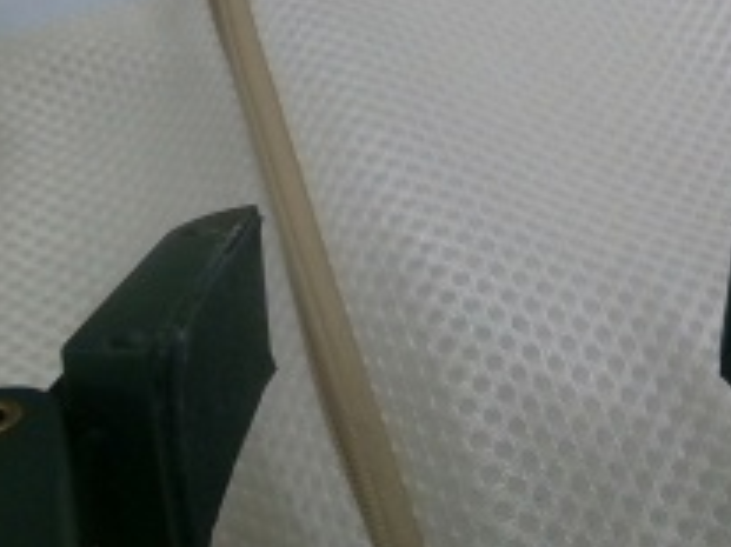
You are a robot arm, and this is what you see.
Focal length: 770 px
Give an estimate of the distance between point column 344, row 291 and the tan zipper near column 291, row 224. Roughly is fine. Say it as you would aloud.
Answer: twenty millimetres
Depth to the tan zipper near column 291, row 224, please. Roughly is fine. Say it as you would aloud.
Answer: one hundred fifty-eight millimetres
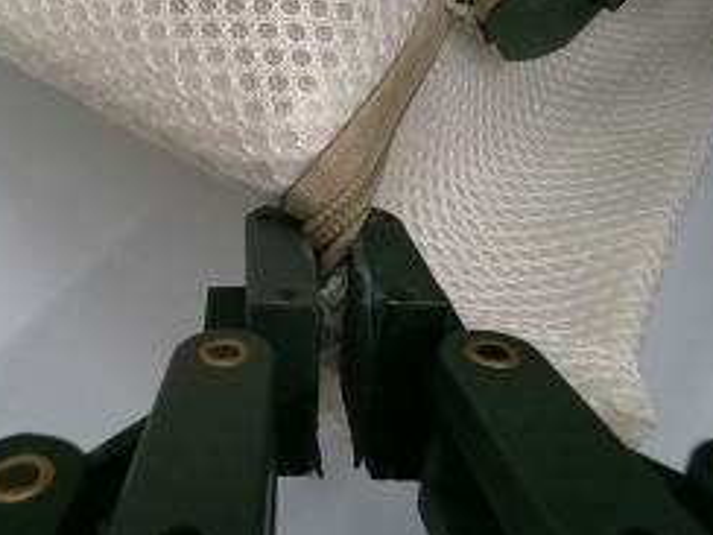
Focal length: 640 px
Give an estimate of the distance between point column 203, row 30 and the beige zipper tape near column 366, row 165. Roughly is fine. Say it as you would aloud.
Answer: forty millimetres
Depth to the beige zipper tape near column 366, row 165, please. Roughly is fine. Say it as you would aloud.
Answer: one hundred one millimetres
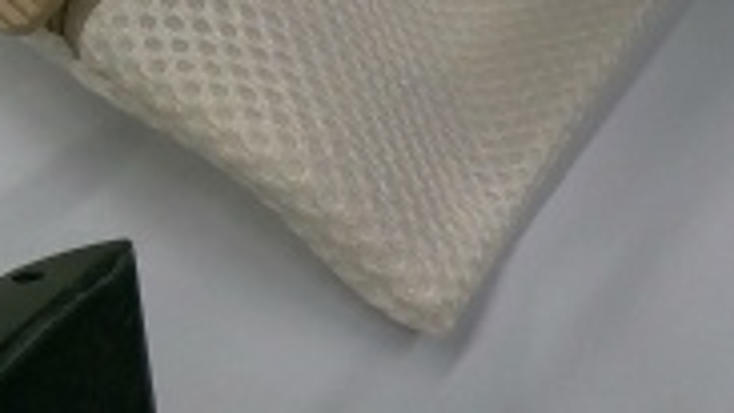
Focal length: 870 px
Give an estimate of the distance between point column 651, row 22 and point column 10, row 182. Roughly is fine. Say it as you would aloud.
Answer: one hundred thirty millimetres
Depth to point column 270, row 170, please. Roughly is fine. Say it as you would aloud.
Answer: one hundred thirty-nine millimetres
